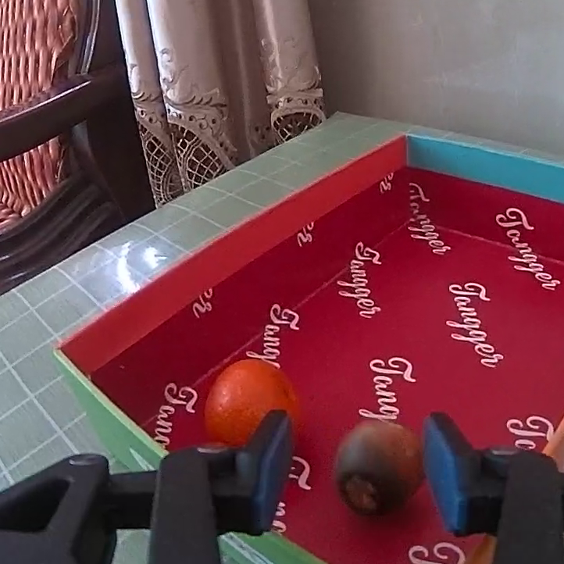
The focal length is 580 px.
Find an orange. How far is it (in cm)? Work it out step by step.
Pixel: (248, 389)
Endpoints: (204, 415), (292, 385)
Apparent size = √((292 − 204)² + (415 − 385)²) = 93 px
Real size ≈ 3.4 cm
Distance = focal length × real size / apparent size = 580 × 3.4 / 93 = 21.2 cm
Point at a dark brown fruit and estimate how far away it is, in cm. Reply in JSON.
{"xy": [378, 466], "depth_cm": 18.2}
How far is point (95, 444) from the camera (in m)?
0.234
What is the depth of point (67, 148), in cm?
67.6
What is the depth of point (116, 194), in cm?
69.2
